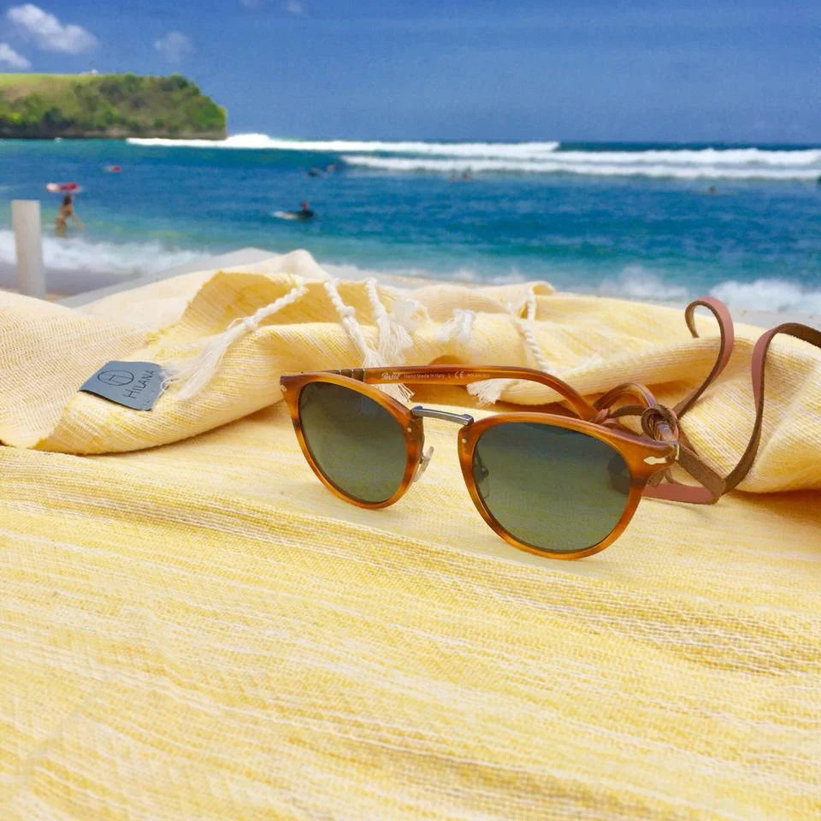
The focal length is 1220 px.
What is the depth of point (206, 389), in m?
0.48
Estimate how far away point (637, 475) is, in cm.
39.3
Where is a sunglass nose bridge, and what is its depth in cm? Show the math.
Pixel: (442, 415)
Edges: (410, 410), (472, 421)
Span in the image = √((472 - 410)² + (421 - 410)²) = 63 px
True span ≈ 2.1 cm
Depth = focal length · true span / span in the image = 1220 · 2.1 / 63 = 40.7 cm
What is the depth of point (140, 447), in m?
0.47
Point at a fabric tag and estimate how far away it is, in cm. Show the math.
Pixel: (127, 384)
Edges: (85, 382), (162, 385)
Span in the image = √((162 - 85)² + (385 - 382)²) = 77 px
True span ≈ 3.0 cm
Depth = focal length · true span / span in the image = 1220 · 3.0 / 77 = 47.5 cm
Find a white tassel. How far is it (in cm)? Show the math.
Pixel: (221, 344)
Edges: (166, 386), (301, 282)
Span in the image = √((301 - 166)² + (386 - 282)²) = 170 px
True span ≈ 6.8 cm
Depth = focal length · true span / span in the image = 1220 · 6.8 / 170 = 48.8 cm
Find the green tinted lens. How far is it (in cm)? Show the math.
Pixel: (550, 485)
Edges: (473, 454), (622, 512)
Span in the image = √((622 - 473)² + (512 - 454)²) = 160 px
True span ≈ 5.3 cm
Depth = focal length · true span / span in the image = 1220 · 5.3 / 160 = 40.4 cm
